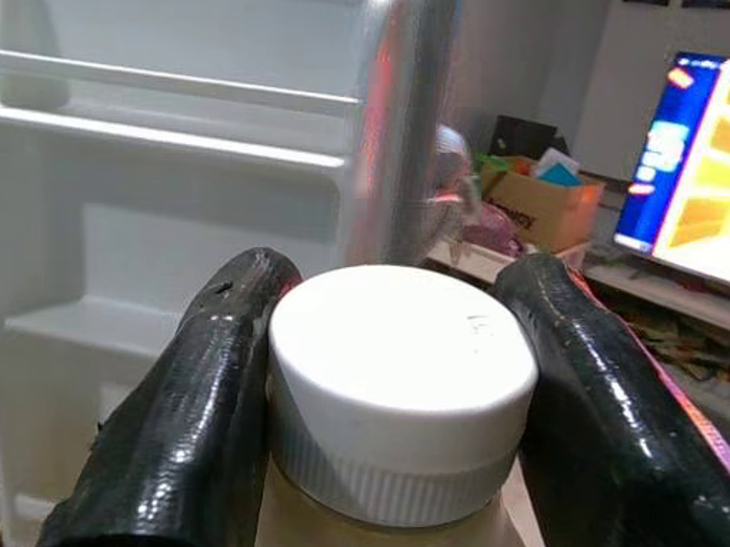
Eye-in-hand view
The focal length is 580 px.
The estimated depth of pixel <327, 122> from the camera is 434 mm.
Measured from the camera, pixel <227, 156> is 457 mm away.
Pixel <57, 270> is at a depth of 571 mm.
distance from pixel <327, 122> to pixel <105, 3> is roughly 232 mm
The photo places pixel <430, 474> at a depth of 67 mm.
